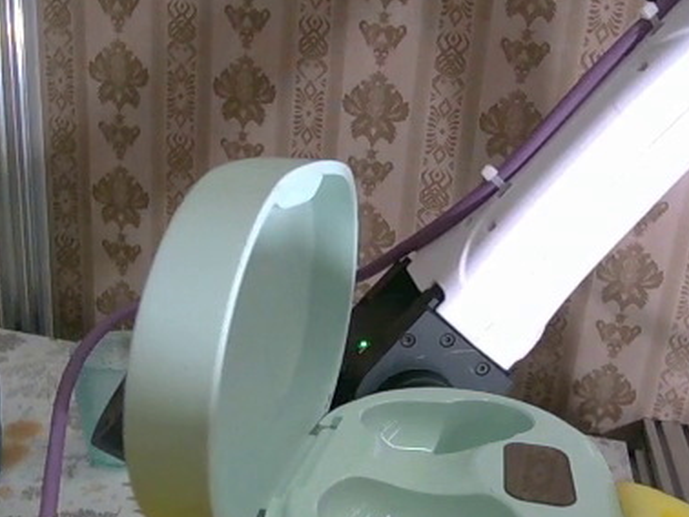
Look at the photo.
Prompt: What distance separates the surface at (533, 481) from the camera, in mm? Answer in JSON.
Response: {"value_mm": 84}

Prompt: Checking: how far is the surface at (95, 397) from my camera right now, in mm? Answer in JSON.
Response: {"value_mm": 582}

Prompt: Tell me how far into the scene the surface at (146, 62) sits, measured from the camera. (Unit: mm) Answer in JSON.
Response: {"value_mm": 784}

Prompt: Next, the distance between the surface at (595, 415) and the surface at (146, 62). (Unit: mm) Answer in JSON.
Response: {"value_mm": 614}

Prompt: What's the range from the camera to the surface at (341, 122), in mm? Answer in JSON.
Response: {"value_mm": 743}

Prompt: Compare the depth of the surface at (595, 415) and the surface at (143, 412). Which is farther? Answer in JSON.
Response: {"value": "surface at (595, 415)"}

